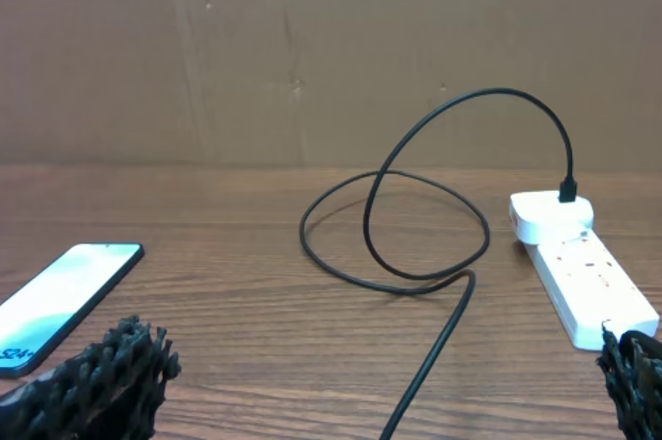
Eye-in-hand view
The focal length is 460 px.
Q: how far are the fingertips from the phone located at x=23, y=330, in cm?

Around 39.3 cm, I'd say.

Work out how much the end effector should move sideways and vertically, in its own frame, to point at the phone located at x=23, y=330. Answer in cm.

Move 29.0 cm left and 17.6 cm down.

